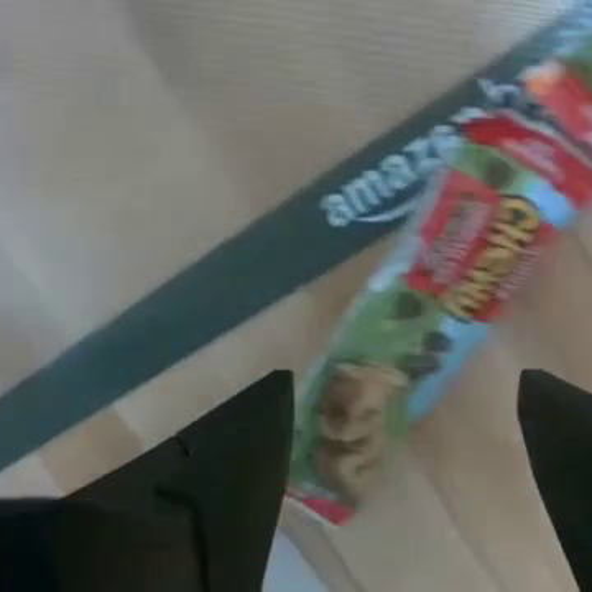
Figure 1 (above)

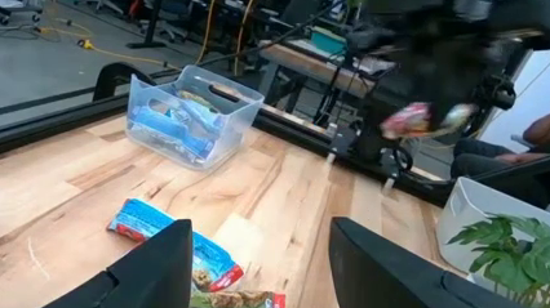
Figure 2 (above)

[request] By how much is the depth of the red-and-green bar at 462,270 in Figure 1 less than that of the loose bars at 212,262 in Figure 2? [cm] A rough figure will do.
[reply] 21 cm
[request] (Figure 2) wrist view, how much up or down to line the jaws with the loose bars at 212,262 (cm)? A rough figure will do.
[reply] down 14 cm
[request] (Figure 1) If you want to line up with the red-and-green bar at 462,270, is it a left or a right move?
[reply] right
